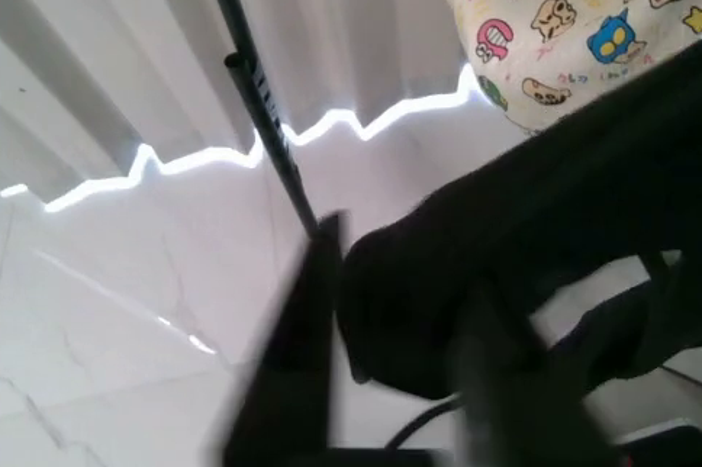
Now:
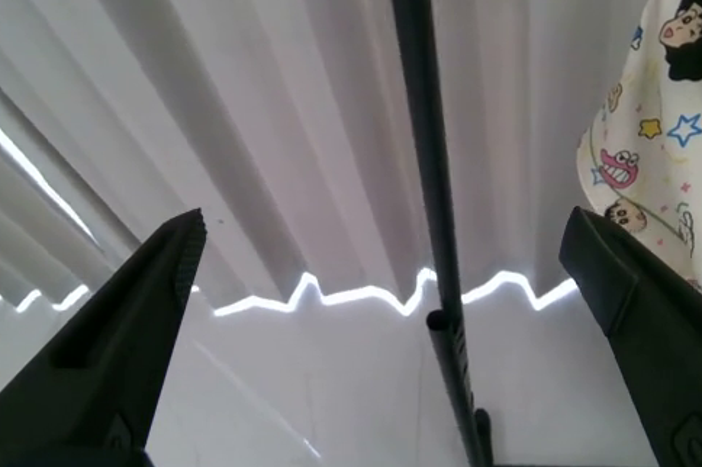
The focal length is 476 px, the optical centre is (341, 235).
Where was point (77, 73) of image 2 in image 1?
out of view
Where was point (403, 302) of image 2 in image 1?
[246, 153]
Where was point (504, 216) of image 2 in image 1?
[320, 49]
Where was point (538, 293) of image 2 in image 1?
[364, 124]
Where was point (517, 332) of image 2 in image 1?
[351, 162]
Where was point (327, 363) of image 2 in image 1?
[180, 227]
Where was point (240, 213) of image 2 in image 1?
[42, 78]
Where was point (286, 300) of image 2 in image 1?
[126, 174]
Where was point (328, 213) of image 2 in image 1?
[144, 66]
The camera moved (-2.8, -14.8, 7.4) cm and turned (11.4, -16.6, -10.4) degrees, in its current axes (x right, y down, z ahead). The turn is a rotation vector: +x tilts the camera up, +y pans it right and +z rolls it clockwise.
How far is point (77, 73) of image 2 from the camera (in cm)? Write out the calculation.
Same point in image 1: out of view, so can't triangulate
Depth ~ 87.7 cm
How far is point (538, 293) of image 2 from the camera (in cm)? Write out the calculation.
Same point in image 1: (364, 124)
Lens distortion: small
With the camera's turn undone = (364, 124) rotated by (-11.4, 16.6, 10.4) degrees = (518, 236)
Parallax in y = 236 - 293 = -57 px
Pixels from centre = 236 - 235 = 1 px
Depth = (focal length * move down - pixels from centre * move ahead) / parallax = (476 * (-14.8) - 1 * 7.4) / (-57) = (-7044.8 - 7.4) / (-57) = -7052.2 / (-57) = 123.7 cm
